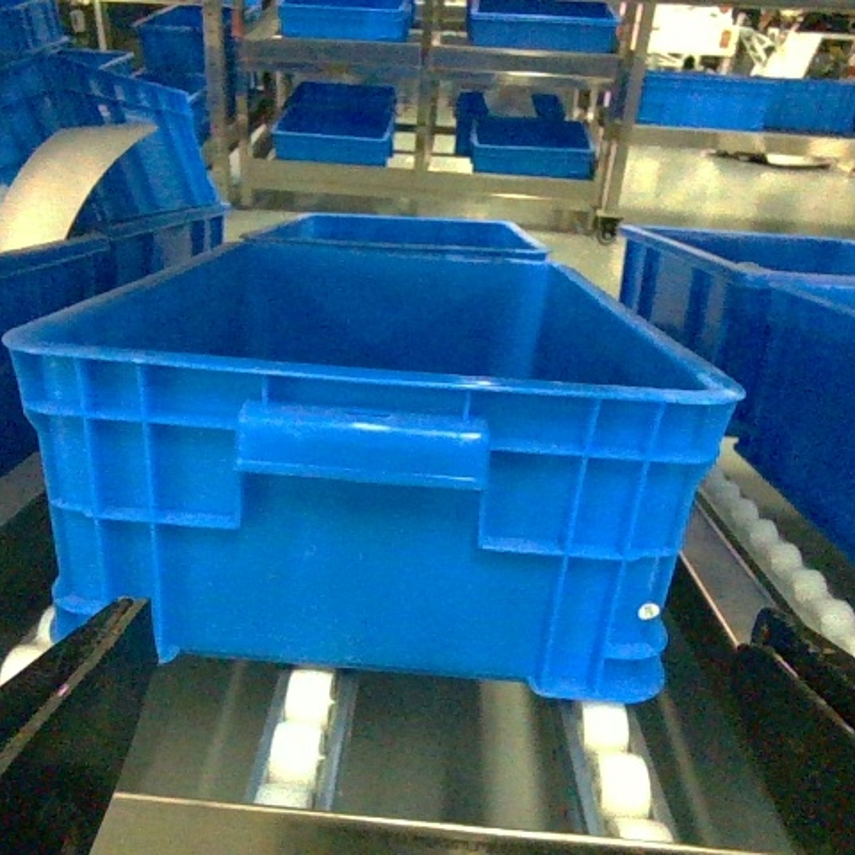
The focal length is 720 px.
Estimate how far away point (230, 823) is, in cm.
27.8
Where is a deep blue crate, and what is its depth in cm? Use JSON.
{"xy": [699, 284], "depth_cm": 80.4}
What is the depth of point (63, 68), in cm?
73.4
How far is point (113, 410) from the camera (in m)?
0.309
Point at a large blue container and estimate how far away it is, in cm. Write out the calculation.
Pixel: (350, 455)
Edge pixels: (38, 429), (692, 493)
Size in the image = √((692 - 38)² + (493 - 429)²) = 657 px
Real size ≈ 29.4 cm
Distance = focal length · real size / size in the image = 720 · 29.4 / 657 = 32.2 cm
